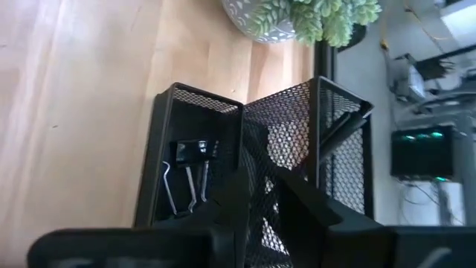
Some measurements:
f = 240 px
Prompt: fingertips to the dark binder clip near (190, 152), forward component along the gripper's pointing direction only? [cm] Tell me briefly.
Response: Approximately 5.7 cm.

Prompt: What left-right shift would put the TCP in line with the dark binder clip near (190, 152)? [cm] Tell me briefly.
Response: Around 4.7 cm to the left.

